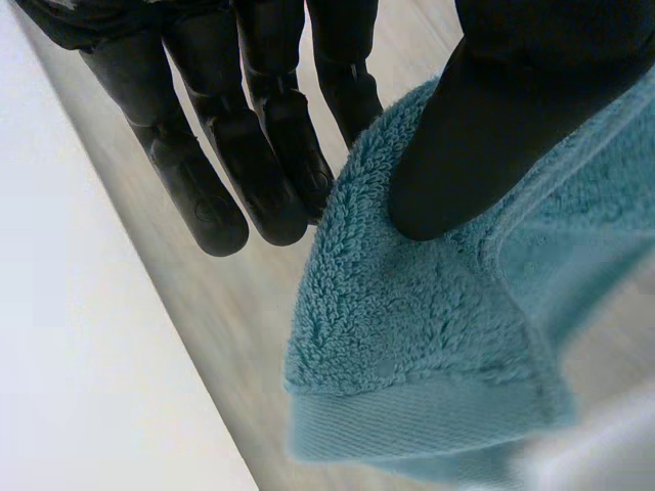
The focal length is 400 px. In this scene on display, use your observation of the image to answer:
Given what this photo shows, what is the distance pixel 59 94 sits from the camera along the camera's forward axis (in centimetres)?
62.3

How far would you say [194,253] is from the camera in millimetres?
611

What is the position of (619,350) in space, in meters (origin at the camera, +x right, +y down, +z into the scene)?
(0.402, 0.140, 0.550)

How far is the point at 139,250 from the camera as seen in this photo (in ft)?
1.996

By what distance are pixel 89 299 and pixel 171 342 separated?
117 millimetres

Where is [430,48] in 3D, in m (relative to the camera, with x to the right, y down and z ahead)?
(0.149, -0.293, 0.584)

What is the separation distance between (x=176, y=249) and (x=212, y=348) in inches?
6.34

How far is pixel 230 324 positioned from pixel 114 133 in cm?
34.8

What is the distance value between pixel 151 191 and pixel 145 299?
170mm

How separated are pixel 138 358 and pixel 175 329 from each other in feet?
0.240

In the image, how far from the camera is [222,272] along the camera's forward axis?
609mm

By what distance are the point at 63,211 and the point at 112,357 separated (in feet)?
0.730

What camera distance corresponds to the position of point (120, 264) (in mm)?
559

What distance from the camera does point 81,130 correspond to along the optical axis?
0.623 m

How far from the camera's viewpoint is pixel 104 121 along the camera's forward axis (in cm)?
62.1

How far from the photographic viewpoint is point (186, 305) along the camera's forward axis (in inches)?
24.10

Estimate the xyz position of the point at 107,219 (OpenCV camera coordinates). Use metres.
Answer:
(-0.326, -0.044, 0.591)

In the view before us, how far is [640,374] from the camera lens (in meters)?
0.549
